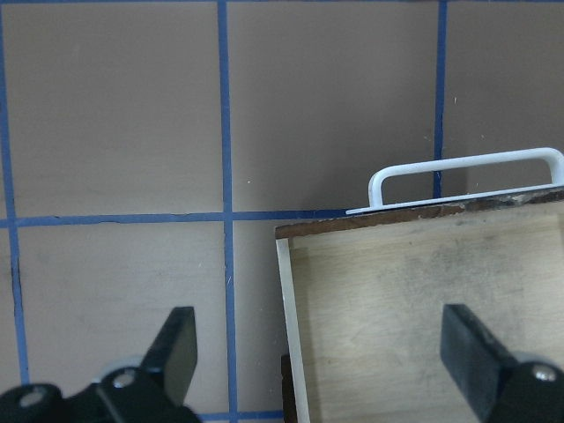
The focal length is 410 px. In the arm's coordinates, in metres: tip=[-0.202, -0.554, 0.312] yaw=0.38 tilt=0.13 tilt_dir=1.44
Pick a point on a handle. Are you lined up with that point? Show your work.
Handle: at (551, 156)
Going straight down, the gripper lands at: (295, 241)
Offset right in the picture ≈ 0.211 m
Offset up in the picture ≈ 0.063 m
Picture right, in the arm's axes = (cos(yaw), sin(yaw)) = (cos(0.38), sin(0.38)) = (0.929, 0.371)
Picture up, in the arm's axes = (-sin(yaw), cos(yaw)) = (-0.371, 0.929)
Move = offset right × picture right + offset up × picture up = 0.211 × (0.929, 0.371) + 0.063 × (-0.371, 0.929) = (0.173, 0.137) m
Goal = tip + move = (-0.202, -0.554) + (0.173, 0.137) = (-0.029, -0.417) m
Distance to move = √(0.173² + 0.137²) = 0.221 m
Lined up (within 0.02 m)? 0.221 ≥ 0.02, so no
